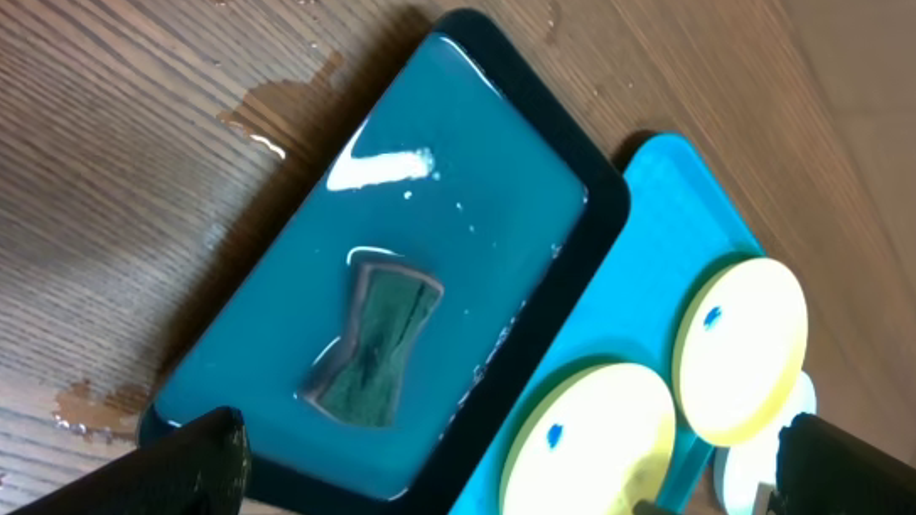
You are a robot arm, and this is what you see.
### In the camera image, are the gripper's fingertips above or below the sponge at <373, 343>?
Below

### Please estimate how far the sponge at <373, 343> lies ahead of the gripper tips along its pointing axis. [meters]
Approx. 0.18 meters

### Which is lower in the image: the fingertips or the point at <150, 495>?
The point at <150, 495>

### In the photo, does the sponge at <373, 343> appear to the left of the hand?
Yep

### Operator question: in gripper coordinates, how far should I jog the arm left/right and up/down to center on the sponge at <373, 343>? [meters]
0.08 meters to the left, 0.11 meters down

